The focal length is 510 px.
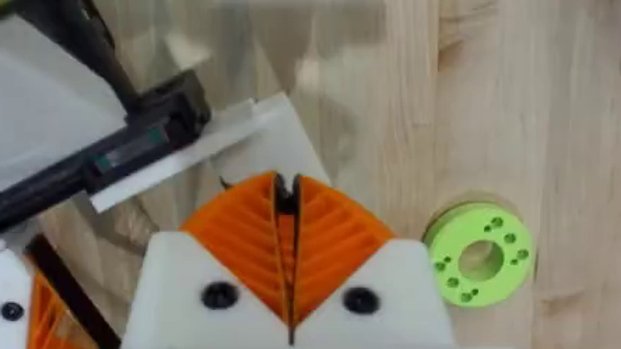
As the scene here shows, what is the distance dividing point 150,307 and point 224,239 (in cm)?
3.8

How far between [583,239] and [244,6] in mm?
343

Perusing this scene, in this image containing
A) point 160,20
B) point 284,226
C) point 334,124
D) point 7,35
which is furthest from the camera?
point 334,124

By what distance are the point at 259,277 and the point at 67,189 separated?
3.61 inches

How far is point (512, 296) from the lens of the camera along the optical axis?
46.1 cm

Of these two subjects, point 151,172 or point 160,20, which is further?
point 160,20

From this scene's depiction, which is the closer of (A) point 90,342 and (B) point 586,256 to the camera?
(A) point 90,342

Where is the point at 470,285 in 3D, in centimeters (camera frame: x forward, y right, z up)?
(42.9, 13.0, -9.1)

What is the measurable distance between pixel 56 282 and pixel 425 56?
293 millimetres

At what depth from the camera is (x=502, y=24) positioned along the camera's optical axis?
389 mm

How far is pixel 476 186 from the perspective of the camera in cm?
42.5

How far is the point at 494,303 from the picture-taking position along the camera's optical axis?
18.14 inches

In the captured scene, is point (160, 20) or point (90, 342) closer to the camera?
point (90, 342)

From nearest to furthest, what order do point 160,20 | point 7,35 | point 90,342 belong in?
point 7,35
point 90,342
point 160,20

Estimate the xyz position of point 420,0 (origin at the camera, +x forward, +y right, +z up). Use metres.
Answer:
(0.375, 0.079, 0.127)

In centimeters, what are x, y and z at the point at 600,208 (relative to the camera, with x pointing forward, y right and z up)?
(44.6, 24.2, -2.8)

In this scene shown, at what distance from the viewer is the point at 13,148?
0.159 metres

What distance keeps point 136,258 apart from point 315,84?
20.1 cm

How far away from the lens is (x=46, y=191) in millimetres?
192

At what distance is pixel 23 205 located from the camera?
193 millimetres

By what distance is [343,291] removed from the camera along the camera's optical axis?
0.145 m

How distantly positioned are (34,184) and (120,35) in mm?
199

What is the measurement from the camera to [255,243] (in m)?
0.166
